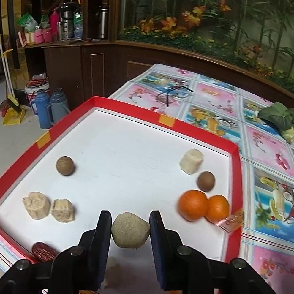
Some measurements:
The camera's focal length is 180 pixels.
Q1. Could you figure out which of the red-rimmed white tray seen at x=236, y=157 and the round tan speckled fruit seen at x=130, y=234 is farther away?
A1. The red-rimmed white tray.

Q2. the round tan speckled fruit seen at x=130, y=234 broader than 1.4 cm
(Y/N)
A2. Y.

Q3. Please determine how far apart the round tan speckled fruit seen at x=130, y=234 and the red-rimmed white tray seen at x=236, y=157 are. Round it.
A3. About 8 in.

